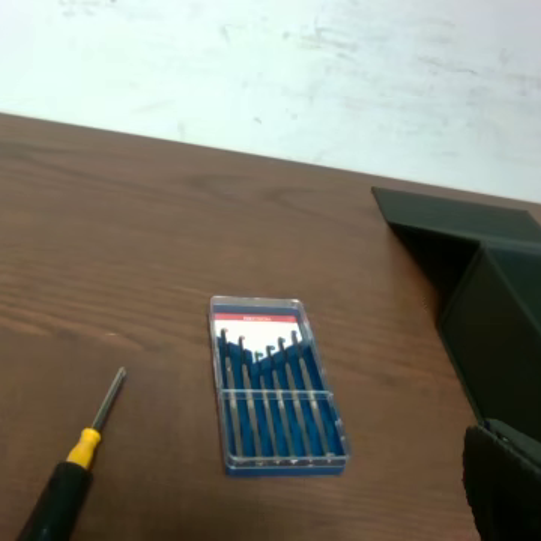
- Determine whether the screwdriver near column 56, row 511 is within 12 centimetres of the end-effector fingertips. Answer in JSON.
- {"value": false}
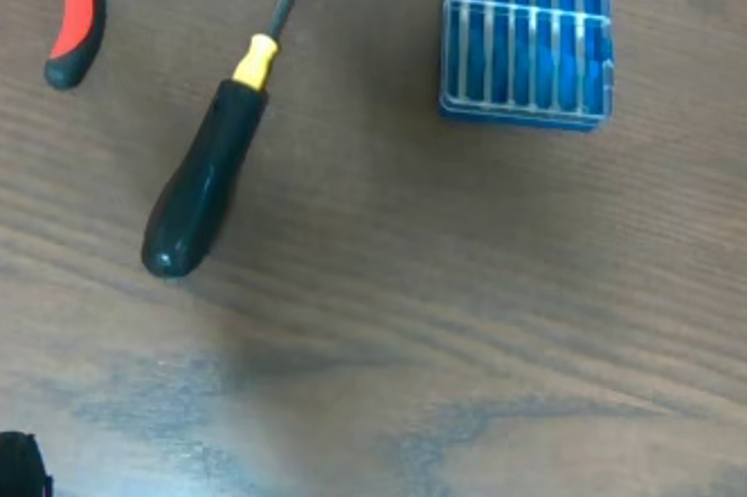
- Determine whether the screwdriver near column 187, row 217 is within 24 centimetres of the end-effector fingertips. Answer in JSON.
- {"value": true}
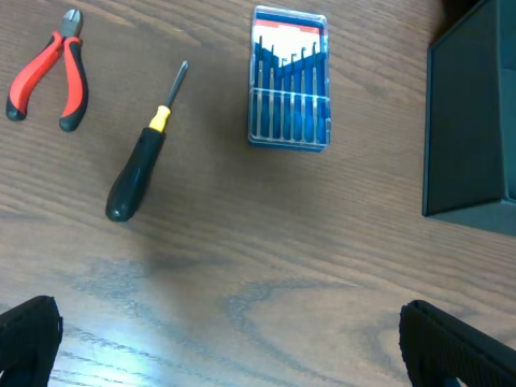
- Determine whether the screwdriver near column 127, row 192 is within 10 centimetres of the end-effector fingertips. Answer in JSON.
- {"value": false}
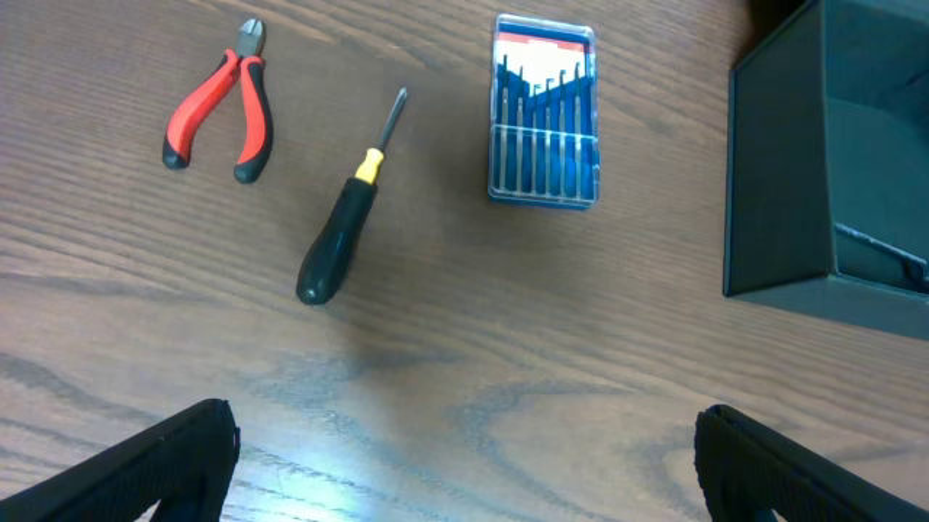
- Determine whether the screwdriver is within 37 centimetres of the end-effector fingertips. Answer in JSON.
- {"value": true}
